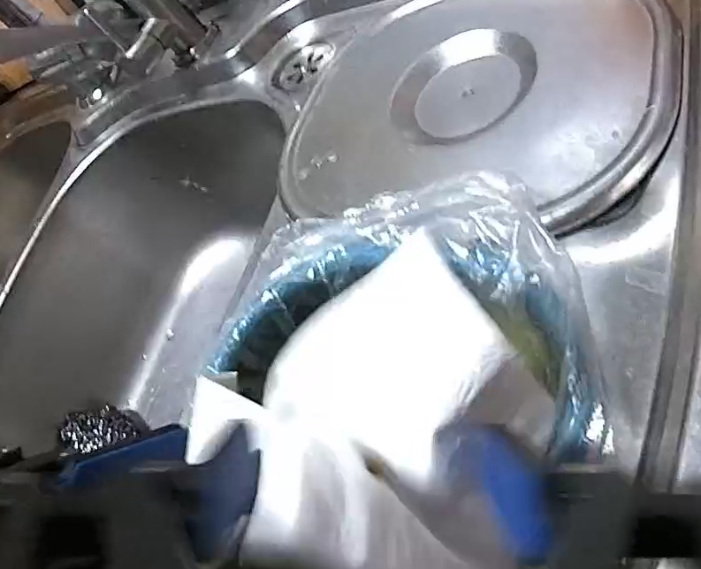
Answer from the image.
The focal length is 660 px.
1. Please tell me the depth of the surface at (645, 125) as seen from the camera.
about 228mm
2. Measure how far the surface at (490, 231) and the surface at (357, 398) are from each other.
about 104mm
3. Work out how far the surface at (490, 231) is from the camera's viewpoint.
about 224mm
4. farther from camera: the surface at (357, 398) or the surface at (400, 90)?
the surface at (400, 90)
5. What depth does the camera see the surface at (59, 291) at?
about 535mm
